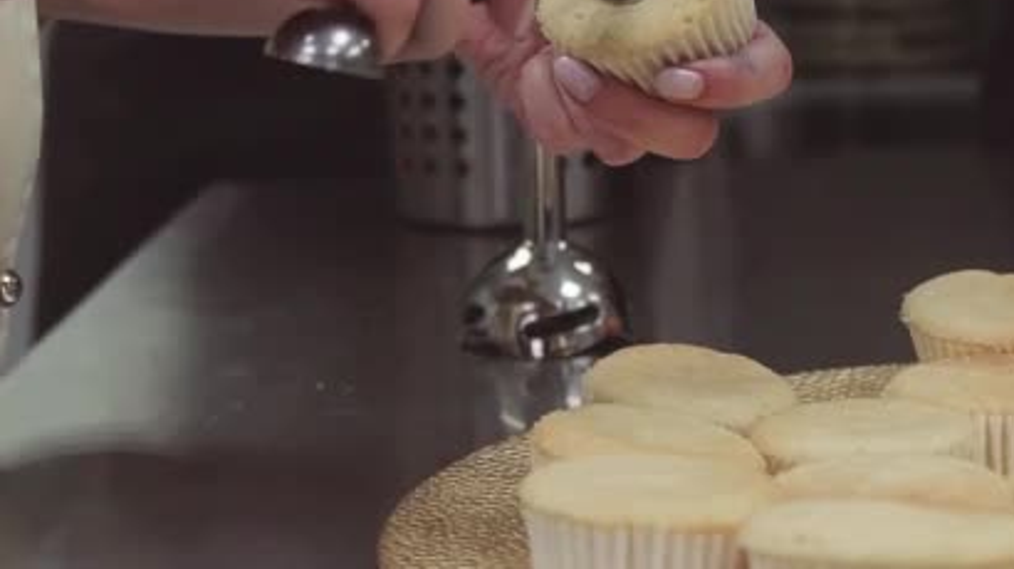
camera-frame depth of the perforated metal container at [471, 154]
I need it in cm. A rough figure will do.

About 175cm from the camera.

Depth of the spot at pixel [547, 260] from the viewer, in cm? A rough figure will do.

That's 152cm.

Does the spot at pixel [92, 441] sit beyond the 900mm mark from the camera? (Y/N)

Y

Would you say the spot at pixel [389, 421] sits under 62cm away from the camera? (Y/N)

N

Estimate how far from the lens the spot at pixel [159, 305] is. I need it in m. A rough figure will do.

Around 1.60m.

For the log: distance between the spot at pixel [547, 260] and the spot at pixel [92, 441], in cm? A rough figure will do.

Somewhere around 22cm.

